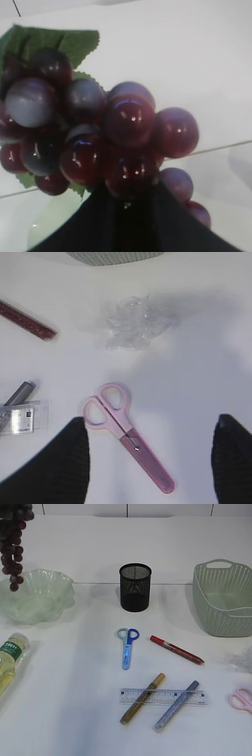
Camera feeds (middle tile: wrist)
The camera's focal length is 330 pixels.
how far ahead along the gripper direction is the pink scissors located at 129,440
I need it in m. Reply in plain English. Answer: The remaining forward travel before the fingers are even with the pink scissors located at 129,440 is 0.169 metres.
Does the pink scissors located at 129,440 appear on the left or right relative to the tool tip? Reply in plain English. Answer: The pink scissors located at 129,440 is positioned to the gripper's left.
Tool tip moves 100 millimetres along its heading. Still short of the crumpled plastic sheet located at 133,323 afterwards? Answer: Yes.
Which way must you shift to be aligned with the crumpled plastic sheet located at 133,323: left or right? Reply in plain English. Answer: Measured against the claw, the crumpled plastic sheet located at 133,323 lies left.
